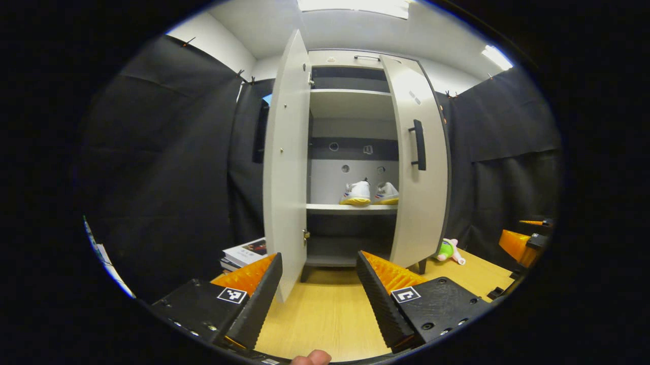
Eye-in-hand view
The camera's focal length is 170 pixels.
What is the distance between the camera and the surface at 230,173, in cm?
86.6 cm.
What is the distance between the camera and the surface at 233,83, in cm?
79.1 cm.
What is the distance between the camera and the surface at 200,198, in cm?
66.2 cm.
What is the distance between the camera and the surface at 214,151, in cm?
75.1 cm.
What is the distance between the camera and the surface at 200,205, in cm?
65.8 cm.
What is the distance between the camera and the surface at 274,148, in cm?
23.2 cm.
What is the depth value of the surface at 323,152, in cm?
75.1 cm.
Tell me the distance between the surface at 274,148 and the surface at 230,173. Answer in cm.
79.8 cm.
